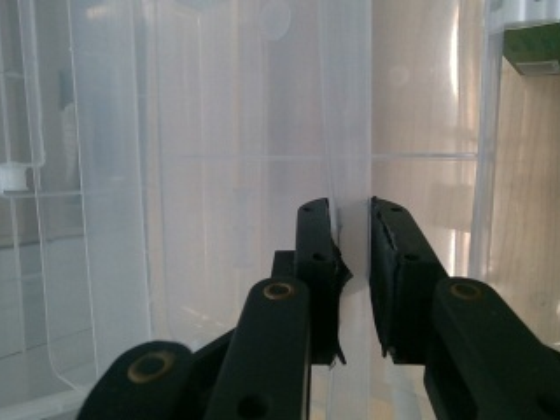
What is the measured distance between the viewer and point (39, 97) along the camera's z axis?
11.47 inches

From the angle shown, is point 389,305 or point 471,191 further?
point 471,191

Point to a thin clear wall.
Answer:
[350,112]

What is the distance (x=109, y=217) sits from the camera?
280mm

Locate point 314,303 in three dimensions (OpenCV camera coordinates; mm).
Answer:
(8, 20, 82)

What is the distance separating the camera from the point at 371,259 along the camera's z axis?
104 millimetres

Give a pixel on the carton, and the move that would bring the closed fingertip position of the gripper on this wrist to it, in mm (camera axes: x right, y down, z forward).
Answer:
[539, 41], offset (90, -78, 38)

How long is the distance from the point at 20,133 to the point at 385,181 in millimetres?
278

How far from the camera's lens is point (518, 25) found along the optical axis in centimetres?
13.7

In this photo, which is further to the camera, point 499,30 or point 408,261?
point 499,30

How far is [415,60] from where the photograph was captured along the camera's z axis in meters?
0.261

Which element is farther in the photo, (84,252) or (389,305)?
(84,252)

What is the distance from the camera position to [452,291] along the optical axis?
0.238 ft

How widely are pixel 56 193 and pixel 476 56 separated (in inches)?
12.53

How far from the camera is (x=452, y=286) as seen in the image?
74 mm

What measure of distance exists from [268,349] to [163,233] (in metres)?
0.212

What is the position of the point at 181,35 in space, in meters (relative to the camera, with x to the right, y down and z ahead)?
(-0.059, -0.105, 0.233)

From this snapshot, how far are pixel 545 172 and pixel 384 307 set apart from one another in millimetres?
188

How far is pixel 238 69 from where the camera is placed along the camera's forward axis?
21.7 cm
